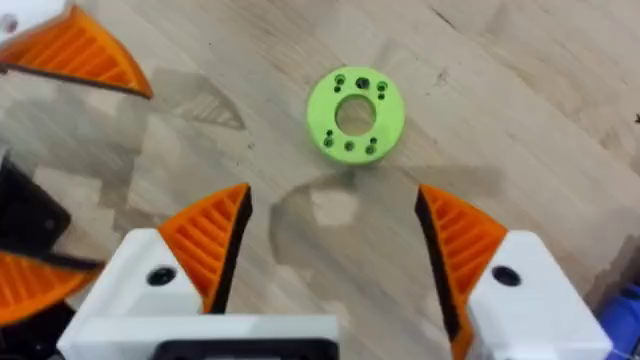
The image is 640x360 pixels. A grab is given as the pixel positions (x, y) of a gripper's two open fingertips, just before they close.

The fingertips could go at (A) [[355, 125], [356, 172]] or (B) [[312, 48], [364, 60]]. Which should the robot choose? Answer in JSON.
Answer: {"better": "A", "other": "misses"}

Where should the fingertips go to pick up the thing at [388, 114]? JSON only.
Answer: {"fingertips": [[298, 105], [350, 117]]}

